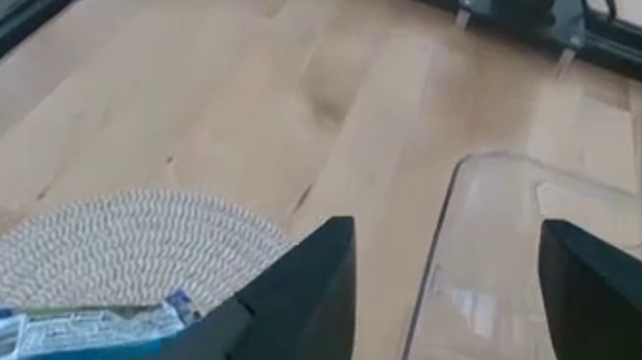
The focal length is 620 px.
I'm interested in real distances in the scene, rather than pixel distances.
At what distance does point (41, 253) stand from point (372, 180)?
204mm

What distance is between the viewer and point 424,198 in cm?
42.4

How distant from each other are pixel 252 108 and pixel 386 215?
0.421 feet

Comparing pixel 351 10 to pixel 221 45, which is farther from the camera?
pixel 351 10

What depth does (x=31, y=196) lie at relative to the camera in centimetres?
37.5

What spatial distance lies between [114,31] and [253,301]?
1.505 ft

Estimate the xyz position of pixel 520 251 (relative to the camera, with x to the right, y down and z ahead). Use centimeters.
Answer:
(13.4, 4.8, 40.6)

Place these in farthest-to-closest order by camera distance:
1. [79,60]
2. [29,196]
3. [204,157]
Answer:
1. [79,60]
2. [204,157]
3. [29,196]

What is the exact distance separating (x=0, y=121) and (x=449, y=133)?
30.7 cm

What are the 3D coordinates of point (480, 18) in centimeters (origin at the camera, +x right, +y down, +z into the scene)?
(15.2, -15.4, 57.2)

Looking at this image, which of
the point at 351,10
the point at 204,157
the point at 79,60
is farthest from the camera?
the point at 351,10

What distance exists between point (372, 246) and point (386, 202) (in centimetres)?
3.9

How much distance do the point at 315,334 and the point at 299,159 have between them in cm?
35.5

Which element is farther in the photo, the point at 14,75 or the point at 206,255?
the point at 14,75

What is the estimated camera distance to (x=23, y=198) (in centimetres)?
37.3

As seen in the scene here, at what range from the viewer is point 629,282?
7.7cm

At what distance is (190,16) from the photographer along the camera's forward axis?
520 millimetres

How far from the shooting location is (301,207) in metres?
0.401

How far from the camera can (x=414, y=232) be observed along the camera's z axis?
0.403 meters

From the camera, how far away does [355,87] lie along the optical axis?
0.493 m

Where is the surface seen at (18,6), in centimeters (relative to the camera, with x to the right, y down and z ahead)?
(-22.2, -12.9, 47.9)

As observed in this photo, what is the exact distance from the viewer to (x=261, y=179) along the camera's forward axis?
16.23 inches

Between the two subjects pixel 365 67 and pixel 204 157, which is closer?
pixel 204 157
